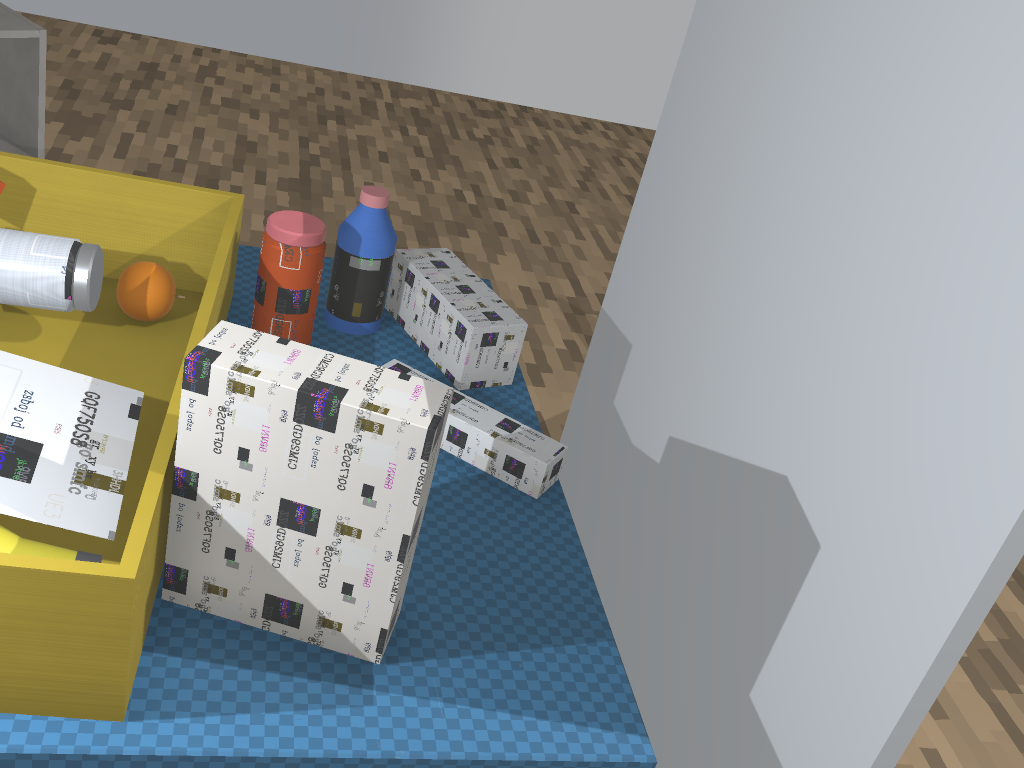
1. From where this photo was taken, how far away is the bottle located at (361, 266)? No need to be exact. Write numbers in words.
One hundred thirteen centimetres
2. At what distance from the camera does the box located at (299, 488) appear? No need to be exact. Write numbers in words.
Seventy centimetres
3. distance camera the jar located at (49, 271)
No need to be exact. Write numbers in words.
Ninety-four centimetres
4. Please tell me the depth of pixel (405, 436) as seen from the camera. No need to be exact. Write numbers in words.
Sixty-seven centimetres
5. which one closer to camera, pixel (218, 78) or pixel (24, 570)?
Pixel (24, 570)
6. Work out how far pixel (327, 647) is from the camera's viewpoint. No need to be exact. Write numbers in words.
Seventy-seven centimetres
